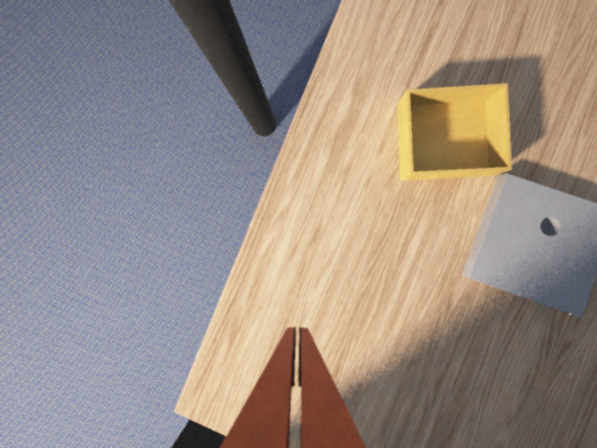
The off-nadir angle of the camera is 3°.
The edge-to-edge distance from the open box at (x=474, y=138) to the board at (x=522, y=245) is 0.7 centimetres.
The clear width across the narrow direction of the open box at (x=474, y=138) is 8.3 centimetres.
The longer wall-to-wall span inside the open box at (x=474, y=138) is 9.6 centimetres.
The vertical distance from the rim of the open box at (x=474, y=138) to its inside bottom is 3.7 centimetres.
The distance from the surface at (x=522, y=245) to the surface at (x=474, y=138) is 13.0 centimetres.
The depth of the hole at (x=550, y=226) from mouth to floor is 1.6 centimetres.
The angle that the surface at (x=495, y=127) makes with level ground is 90°.
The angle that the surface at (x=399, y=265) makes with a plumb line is 90°.
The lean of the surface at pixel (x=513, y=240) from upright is 90°.
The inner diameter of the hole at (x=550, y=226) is 2.1 centimetres.
